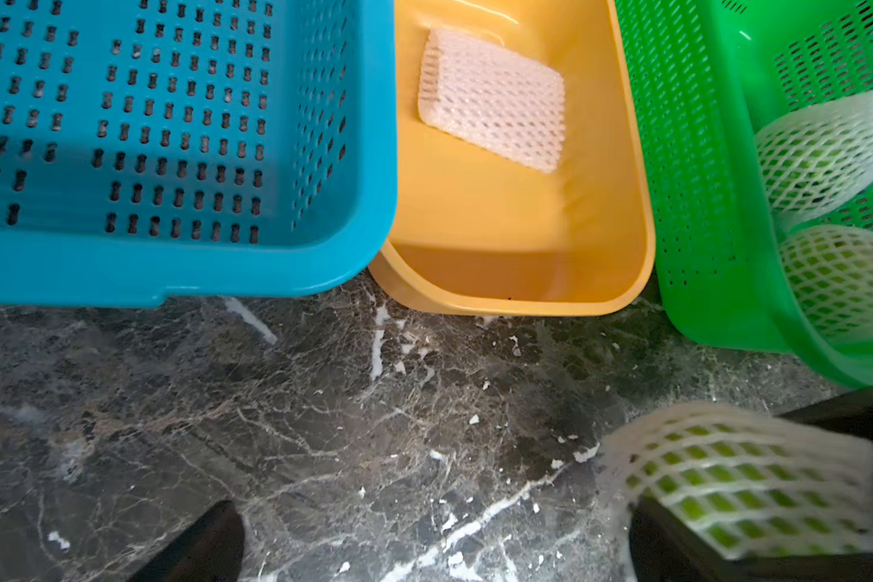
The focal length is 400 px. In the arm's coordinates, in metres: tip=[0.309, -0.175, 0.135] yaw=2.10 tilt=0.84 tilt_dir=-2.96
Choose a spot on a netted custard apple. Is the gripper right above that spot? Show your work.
Netted custard apple: pixel (749, 484)
Spot straight below the gripper: (348, 471)
Offset right in the image ≈ 0.120 m
Offset up in the image ≈ 0.002 m
Image right, in the arm's axes = (cos(yaw), sin(yaw)) = (cos(2.10), sin(2.10)) = (-0.505, 0.863)
Image up, in the arm's axes = (-sin(yaw), cos(yaw)) = (-0.863, -0.505)
Move = offset right × image right + offset up × image up = 0.120 × (-0.505, 0.863) + 0.002 × (-0.863, -0.505) = (-0.062, 0.103) m
Goal = tip + move = (0.309, -0.175) + (-0.062, 0.103) = (0.247, -0.072) m
Distance to move = √((-0.062)² + 0.103²) = 0.120 m
Lined up (within 0.02 m)? 0.120 ≥ 0.02, so no
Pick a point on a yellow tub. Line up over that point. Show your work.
Yellow tub: pixel (514, 255)
Spot straight below the gripper: (348, 471)
Offset right in the image ≈ 0.098 m
Offset up in the image ≈ 0.120 m
Image right, in the arm's axes = (cos(yaw), sin(yaw)) = (cos(2.10), sin(2.10)) = (-0.505, 0.863)
Image up, in the arm's axes = (-sin(yaw), cos(yaw)) = (-0.863, -0.505)
Move = offset right × image right + offset up × image up = 0.098 × (-0.505, 0.863) + 0.120 × (-0.863, -0.505) = (-0.153, 0.024) m
Goal = tip + move = (0.309, -0.175) + (-0.153, 0.024) = (0.156, -0.151) m
Distance to move = √((-0.153)² + 0.024²) = 0.155 m
Lined up before moving (within 0.02 m)? 0.155 ≥ 0.02, so no
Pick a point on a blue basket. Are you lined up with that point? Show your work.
Blue basket: pixel (120, 133)
Spot straight below the gripper: (348, 471)
Offset right in the image ≈ -0.124 m
Offset up in the image ≈ 0.152 m
Image right, in the arm's axes = (cos(yaw), sin(yaw)) = (cos(2.10), sin(2.10)) = (-0.505, 0.863)
Image up, in the arm's axes = (-sin(yaw), cos(yaw)) = (-0.863, -0.505)
Move = offset right × image right + offset up × image up = -0.124 × (-0.505, 0.863) + 0.152 × (-0.863, -0.505) = (-0.069, -0.184) m
Goal = tip + move = (0.309, -0.175) + (-0.069, -0.184) = (0.240, -0.359) m
Distance to move = √((-0.069)² + (-0.184)²) = 0.197 m
Lined up (within 0.02 m)? 0.197 ≥ 0.02, so no
